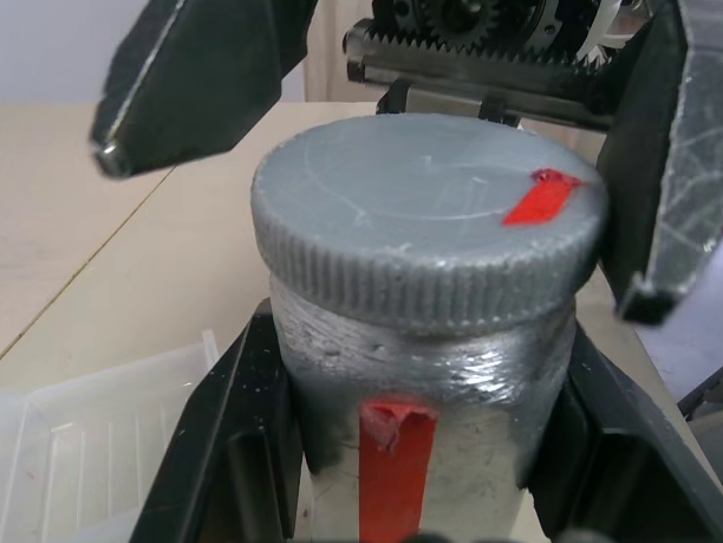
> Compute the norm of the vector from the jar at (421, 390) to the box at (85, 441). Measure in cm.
23.5 cm
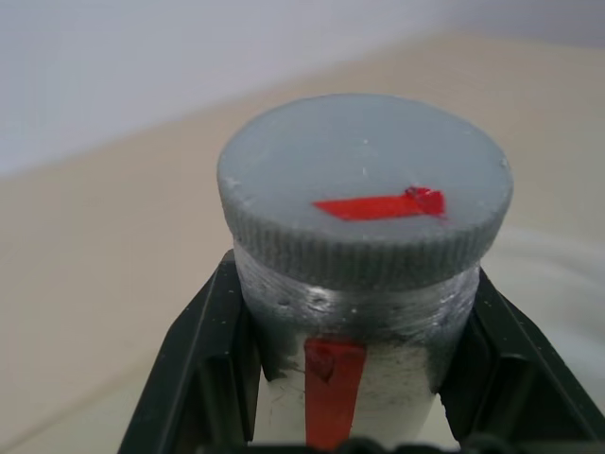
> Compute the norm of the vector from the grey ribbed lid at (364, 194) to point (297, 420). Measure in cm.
5.0 cm
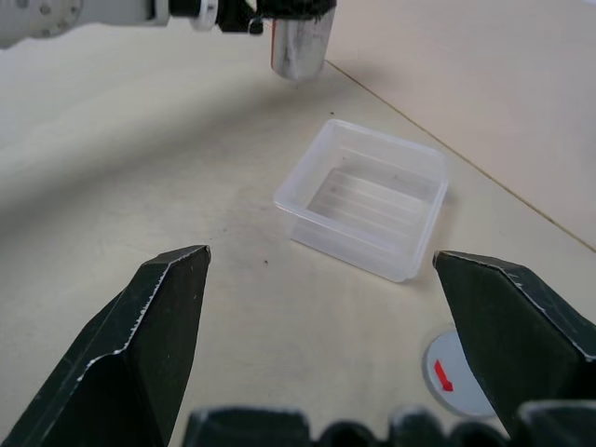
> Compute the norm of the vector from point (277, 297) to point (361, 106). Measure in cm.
23.8 cm
